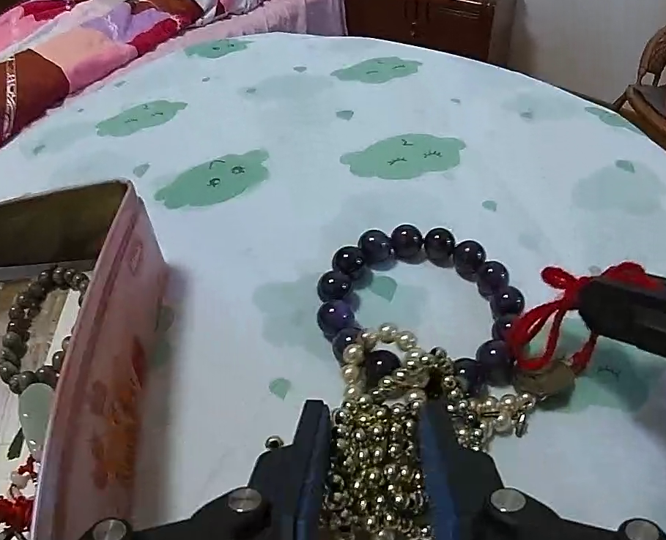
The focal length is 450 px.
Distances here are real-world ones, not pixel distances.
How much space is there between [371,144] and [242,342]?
0.479 feet

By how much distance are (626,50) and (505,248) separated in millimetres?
1749

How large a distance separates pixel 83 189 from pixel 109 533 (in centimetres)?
15.1

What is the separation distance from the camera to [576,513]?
0.108 metres

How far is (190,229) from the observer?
0.704ft

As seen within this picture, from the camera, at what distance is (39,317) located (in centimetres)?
17.6

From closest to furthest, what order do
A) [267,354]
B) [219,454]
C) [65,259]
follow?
[219,454] → [267,354] → [65,259]

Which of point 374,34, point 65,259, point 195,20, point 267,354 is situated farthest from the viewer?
point 374,34

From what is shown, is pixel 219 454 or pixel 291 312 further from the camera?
pixel 291 312

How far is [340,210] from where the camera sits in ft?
0.710

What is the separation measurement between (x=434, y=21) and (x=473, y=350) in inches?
56.97

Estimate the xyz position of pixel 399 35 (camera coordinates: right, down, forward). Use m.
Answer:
(0.213, -0.811, 1.391)

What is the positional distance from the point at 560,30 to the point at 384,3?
70.5 centimetres

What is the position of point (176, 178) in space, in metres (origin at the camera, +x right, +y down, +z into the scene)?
(-0.090, -0.053, 0.246)

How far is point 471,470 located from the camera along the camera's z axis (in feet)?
0.273

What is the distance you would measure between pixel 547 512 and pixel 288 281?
0.139 metres

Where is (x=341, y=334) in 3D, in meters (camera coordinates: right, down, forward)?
(0.003, 0.022, 0.156)

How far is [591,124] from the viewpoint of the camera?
0.260m

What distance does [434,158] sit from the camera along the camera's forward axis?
243 millimetres

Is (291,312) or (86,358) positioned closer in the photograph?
(86,358)

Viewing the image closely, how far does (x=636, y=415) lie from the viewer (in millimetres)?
127

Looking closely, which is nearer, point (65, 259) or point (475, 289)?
point (475, 289)

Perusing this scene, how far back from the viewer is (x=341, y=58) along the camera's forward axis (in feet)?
1.143
